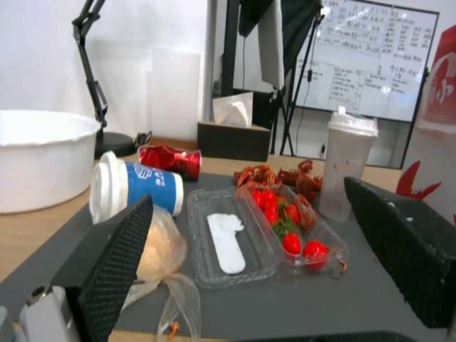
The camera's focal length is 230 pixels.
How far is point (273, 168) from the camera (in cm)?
71.1
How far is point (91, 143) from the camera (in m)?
0.424
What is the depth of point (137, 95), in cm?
78.4
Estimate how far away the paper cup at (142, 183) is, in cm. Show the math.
Actual size ≈ 13.3 cm
Opposite edges: (91, 188), (182, 180)
Size in the image = √((182 − 91)² + (188 − 180)²) = 91 px
Depth = focal length × actual size / size in the image = 230 × 13.3 / 91 = 33.6 cm
